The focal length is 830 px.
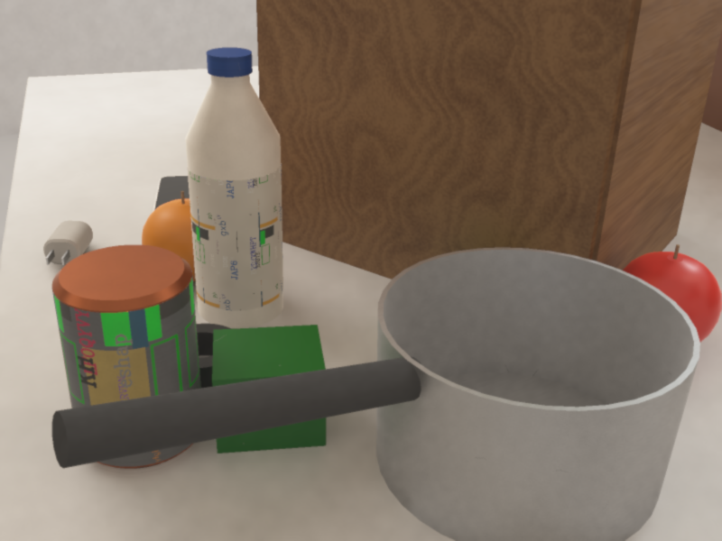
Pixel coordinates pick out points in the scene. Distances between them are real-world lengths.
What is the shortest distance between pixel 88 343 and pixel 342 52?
1.026 feet

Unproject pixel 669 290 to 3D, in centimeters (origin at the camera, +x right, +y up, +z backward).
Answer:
(20.8, -1.4, -56.2)

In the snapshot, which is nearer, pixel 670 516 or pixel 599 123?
pixel 670 516

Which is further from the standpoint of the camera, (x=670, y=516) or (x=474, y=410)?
(x=670, y=516)

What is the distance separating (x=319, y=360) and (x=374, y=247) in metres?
0.217

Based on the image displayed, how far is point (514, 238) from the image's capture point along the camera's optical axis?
23.81 inches

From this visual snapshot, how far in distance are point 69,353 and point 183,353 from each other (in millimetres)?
59

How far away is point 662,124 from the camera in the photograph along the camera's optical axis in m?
0.625

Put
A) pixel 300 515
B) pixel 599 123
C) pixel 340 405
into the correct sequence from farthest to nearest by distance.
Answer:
1. pixel 599 123
2. pixel 300 515
3. pixel 340 405

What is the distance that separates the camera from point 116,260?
464mm

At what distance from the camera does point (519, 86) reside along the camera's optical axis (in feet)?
1.835

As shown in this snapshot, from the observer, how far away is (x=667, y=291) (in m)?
0.562

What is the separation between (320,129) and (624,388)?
313 millimetres

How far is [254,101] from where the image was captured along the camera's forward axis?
22.09 inches

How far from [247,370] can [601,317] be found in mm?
220

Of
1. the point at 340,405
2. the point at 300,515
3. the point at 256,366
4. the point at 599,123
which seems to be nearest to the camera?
the point at 340,405

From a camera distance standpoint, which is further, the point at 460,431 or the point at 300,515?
the point at 300,515

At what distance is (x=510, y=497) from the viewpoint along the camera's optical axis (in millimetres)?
404

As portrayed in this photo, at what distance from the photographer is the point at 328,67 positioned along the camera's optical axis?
64.5cm

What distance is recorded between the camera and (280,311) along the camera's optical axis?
2.076ft

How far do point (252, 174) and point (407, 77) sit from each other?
139 mm

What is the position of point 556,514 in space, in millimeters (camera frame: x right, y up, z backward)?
(95, -119, -406)

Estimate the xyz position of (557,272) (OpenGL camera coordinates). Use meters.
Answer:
(0.123, -0.001, -0.524)
